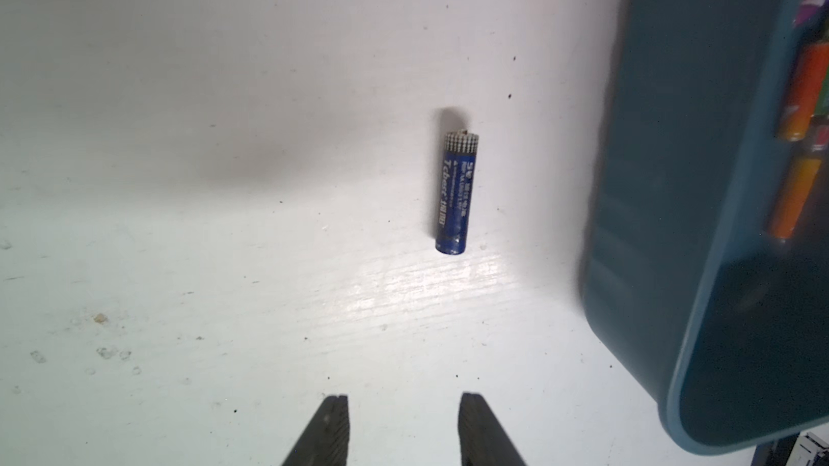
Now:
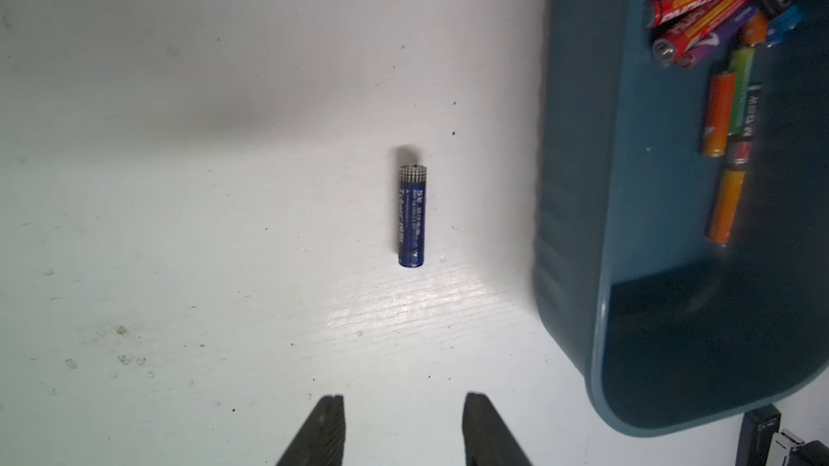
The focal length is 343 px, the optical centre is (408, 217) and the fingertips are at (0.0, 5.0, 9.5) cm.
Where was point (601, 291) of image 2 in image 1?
[698, 300]
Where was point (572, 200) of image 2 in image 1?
[657, 183]
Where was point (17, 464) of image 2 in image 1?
out of view
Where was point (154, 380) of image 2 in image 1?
[141, 377]
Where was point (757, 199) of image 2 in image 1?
[828, 191]
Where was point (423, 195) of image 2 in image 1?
[472, 169]
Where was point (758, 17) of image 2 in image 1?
out of view
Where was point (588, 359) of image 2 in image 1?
[666, 374]
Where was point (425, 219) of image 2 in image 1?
[471, 198]
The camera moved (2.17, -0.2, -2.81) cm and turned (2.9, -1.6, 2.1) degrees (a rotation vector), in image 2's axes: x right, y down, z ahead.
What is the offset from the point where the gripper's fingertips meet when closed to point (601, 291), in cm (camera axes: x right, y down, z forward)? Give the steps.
Same point in image 1: (698, 300)
Lens distortion: small
Corrected for the turn = (698, 300) rotated by (-2.9, 1.6, -2.1) degrees = (722, 310)
Parallax in x = 722 - 601 = 121 px
Pixels from centre = 722 - 408 = 314 px
Depth = (focal length × move right - pixels from centre × move ahead) / parallax = (343 × 2.17 - 314 × (-2.81)) / 121 = (744.31 - (-882.34)) / 121 = 1626.65 / 121 = 13.4 cm
Right of the camera ≈ 7.5 cm
Down from the camera ≈ 2.7 cm
Offset = (right, down, depth) - fingertips = (7.5, 2.7, 13.4) - (0.0, 5.0, 9.5) = (7.5, -2.3, 3.9) cm
Between the fingers? no
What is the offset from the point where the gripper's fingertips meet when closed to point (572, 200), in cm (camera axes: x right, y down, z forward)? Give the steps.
Same point in image 1: (657, 183)
Lens distortion: small
Corrected for the turn = (657, 183) rotated by (-2.9, 1.6, -2.1) degrees = (670, 191)
Parallax in x = 670 - 572 = 98 px
Pixels from centre = 670 - 408 = 262 px
Depth = (focal length × move right - pixels from centre × move ahead) / parallax = (343 × 2.17 - 262 × (-2.81)) / 98 = (744.31 - (-736.22)) / 98 = 1480.53 / 98 = 15.1 cm
Right of the camera = (x - centre x) × depth / focal length = (572 - 408) × 15.1 / 343 = 7.2 cm
Down from the camera = (y - centre y) × depth / focal length = (200 - 217) × 15.1 / 343 = -0.7 cm
Offset = (right, down, depth) - fingertips = (7.2, -0.7, 15.1) - (0.0, 5.0, 9.5) = (7.2, -5.7, 5.6) cm
Between the fingers? no
